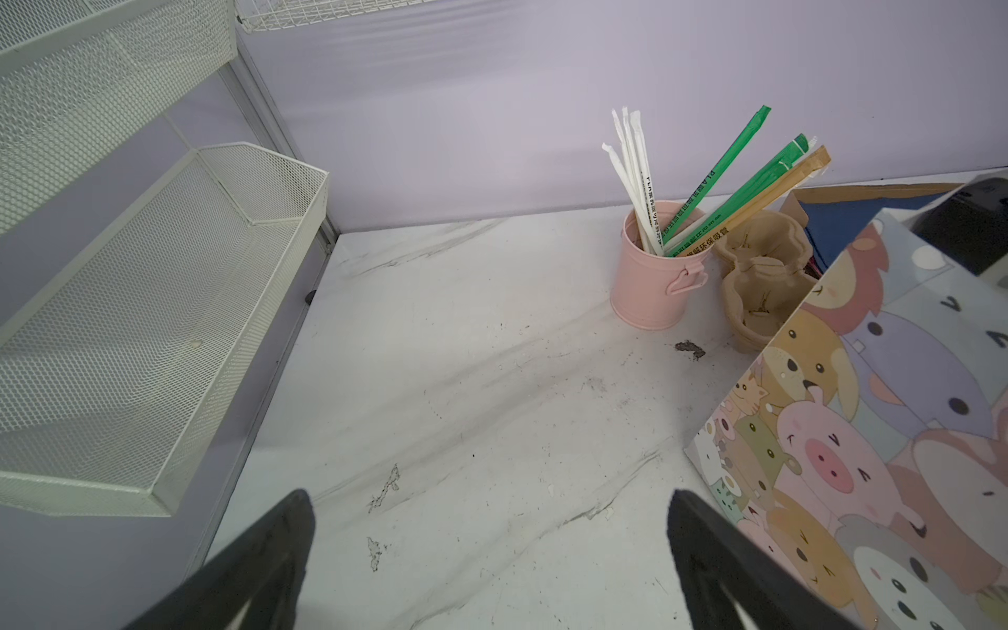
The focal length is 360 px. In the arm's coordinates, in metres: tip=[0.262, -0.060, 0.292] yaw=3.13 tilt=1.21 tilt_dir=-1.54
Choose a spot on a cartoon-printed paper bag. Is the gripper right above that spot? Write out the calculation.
Cartoon-printed paper bag: at (873, 436)
Going straight down, the gripper lands at: (531, 614)
Gap right in the image ≈ 0.178 m
Gap up in the image ≈ 0.047 m
Image right, in the arm's axes = (cos(yaw), sin(yaw)) = (cos(3.13), sin(3.13)) = (-1.000, 0.012)
Image up, in the arm's axes = (-sin(yaw), cos(yaw)) = (-0.012, -1.000)
Move = gap right × image right + gap up × image up = 0.178 × (-1.000, 0.012) + 0.047 × (-0.012, -1.000) = (-0.179, -0.045) m
New position = tip + move = (0.262, -0.060) + (-0.179, -0.045) = (0.083, -0.105) m
Length of the move = √((-0.179)² + (-0.045)²) = 0.185 m
Lined up (within 0.02 m)? 0.185 ≥ 0.02, so no
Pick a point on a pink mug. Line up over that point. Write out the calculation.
Pink mug: at (649, 279)
Going straight down, the gripper lands at: (531, 614)
Gap right in the image ≈ 0.154 m
Gap up in the image ≈ 0.260 m
Image right, in the arm's axes = (cos(yaw), sin(yaw)) = (cos(3.13), sin(3.13)) = (-1.000, 0.012)
Image up, in the arm's axes = (-sin(yaw), cos(yaw)) = (-0.012, -1.000)
Move = gap right × image right + gap up × image up = 0.154 × (-1.000, 0.012) + 0.260 × (-0.012, -1.000) = (-0.157, -0.258) m
New position = tip + move = (0.262, -0.060) + (-0.157, -0.258) = (0.105, -0.318) m
Length of the move = √((-0.157)² + (-0.258)²) = 0.302 m
Already lined up (within 0.02 m)? 0.302 ≥ 0.02, so no
